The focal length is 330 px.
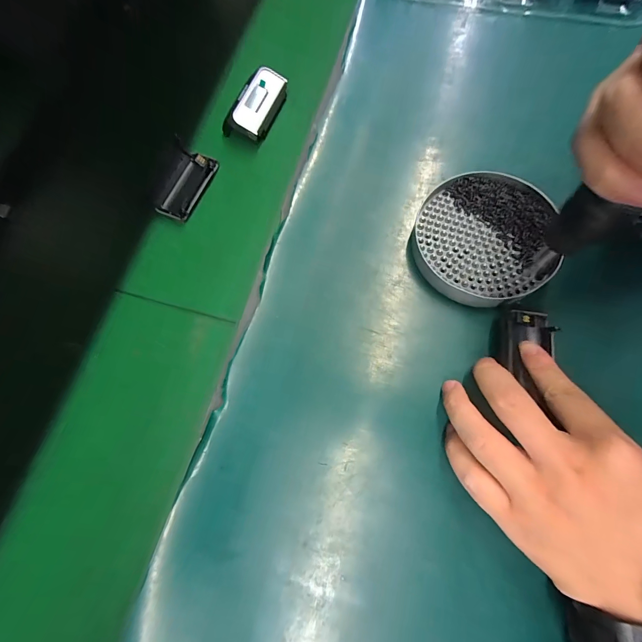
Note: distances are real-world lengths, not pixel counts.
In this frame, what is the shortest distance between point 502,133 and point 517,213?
105 mm

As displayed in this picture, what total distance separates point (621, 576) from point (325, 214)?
0.302 metres

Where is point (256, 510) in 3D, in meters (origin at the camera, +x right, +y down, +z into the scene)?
(-0.047, 0.138, 0.241)

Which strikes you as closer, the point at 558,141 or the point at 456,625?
the point at 456,625

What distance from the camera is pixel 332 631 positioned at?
214 millimetres

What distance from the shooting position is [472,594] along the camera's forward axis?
0.715ft

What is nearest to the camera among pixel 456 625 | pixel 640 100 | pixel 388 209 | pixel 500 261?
pixel 640 100

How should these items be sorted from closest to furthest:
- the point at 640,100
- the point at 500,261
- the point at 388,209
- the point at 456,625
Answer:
1. the point at 640,100
2. the point at 456,625
3. the point at 500,261
4. the point at 388,209

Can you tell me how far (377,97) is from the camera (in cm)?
34.0

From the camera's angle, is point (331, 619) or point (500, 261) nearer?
point (331, 619)

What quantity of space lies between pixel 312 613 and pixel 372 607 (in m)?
0.040

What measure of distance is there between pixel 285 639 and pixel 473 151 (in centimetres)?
42.1

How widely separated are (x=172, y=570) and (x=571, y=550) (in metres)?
0.245

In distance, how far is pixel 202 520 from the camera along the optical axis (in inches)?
9.31

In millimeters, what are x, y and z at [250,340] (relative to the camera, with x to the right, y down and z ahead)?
(-58, 16, 270)

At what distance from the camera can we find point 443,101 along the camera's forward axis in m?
0.336

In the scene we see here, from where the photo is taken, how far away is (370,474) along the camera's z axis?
9.43 inches

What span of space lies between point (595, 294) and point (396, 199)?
0.633 feet

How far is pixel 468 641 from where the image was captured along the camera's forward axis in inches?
8.29

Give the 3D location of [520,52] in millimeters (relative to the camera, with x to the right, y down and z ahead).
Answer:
(212, -285, 351)

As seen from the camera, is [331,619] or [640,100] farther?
[331,619]

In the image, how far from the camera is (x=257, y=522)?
23.8 centimetres

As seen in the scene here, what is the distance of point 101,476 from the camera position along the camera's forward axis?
0.464 metres
